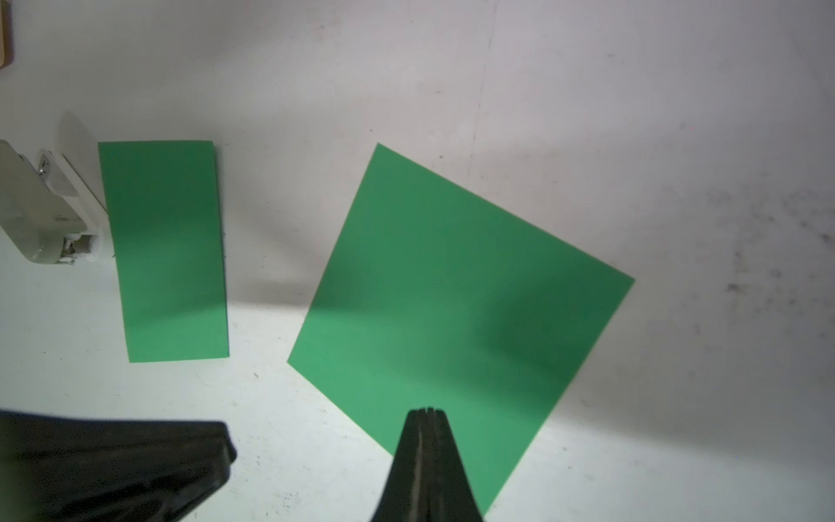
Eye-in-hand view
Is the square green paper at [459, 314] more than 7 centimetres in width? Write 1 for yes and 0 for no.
1
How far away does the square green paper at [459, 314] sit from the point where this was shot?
approximately 12.8 centimetres
